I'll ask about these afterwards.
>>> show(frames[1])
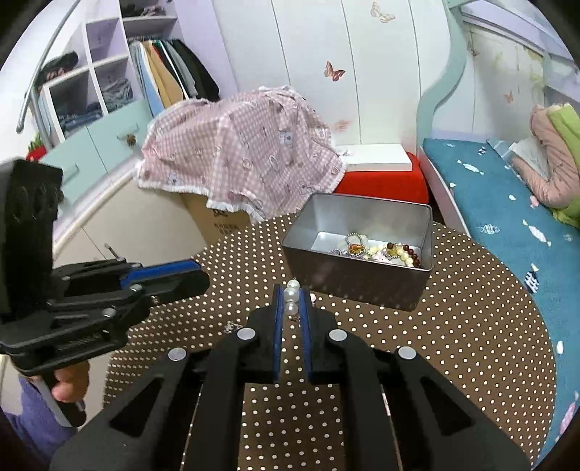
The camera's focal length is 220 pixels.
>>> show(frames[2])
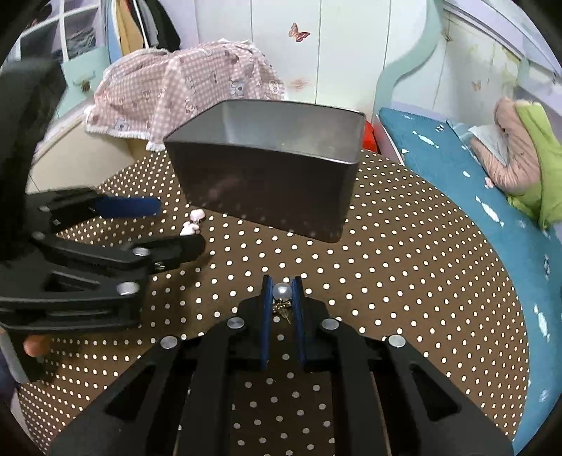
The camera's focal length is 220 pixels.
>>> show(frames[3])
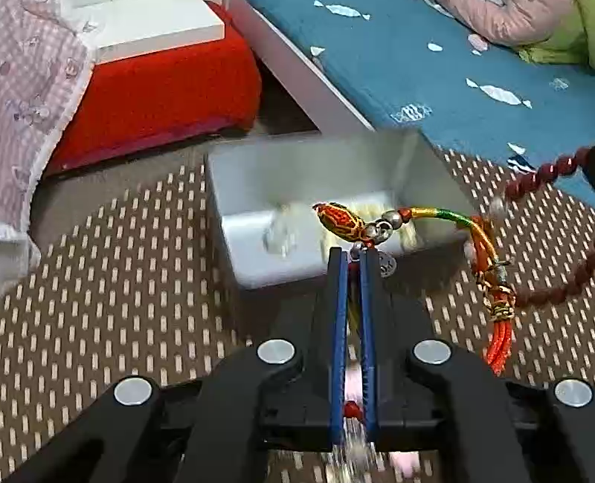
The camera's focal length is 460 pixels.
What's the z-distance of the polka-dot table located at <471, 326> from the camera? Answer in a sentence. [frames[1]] Along the camera's viewing axis, the polka-dot table located at <471, 326> is 16.0 centimetres out.
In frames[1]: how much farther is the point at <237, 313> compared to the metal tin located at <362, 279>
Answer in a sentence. Along the viewing axis, the point at <237, 313> lies beyond the metal tin located at <362, 279> by 5.0 centimetres.
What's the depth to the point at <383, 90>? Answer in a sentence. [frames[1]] Seen from the camera, the point at <383, 90> lies at a depth of 103.1 centimetres.
